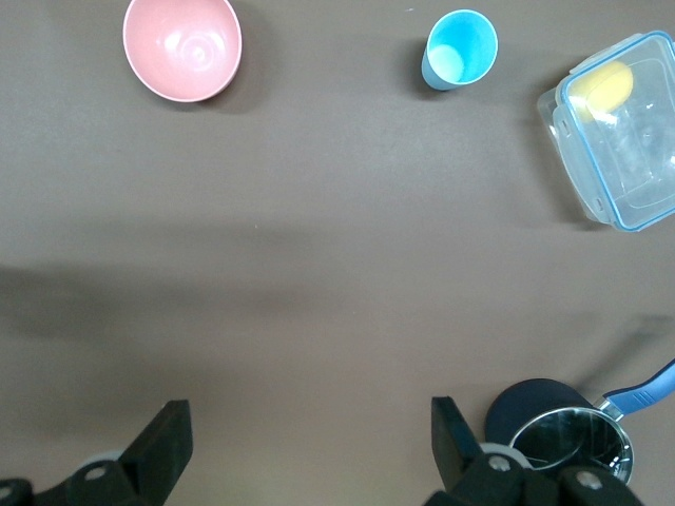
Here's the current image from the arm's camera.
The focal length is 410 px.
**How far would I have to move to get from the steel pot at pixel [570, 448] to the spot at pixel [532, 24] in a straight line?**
~21.9 inches

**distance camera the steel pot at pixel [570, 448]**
That's 21.4 inches.

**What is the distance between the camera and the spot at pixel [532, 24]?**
It's roughly 20.1 inches from the lens.

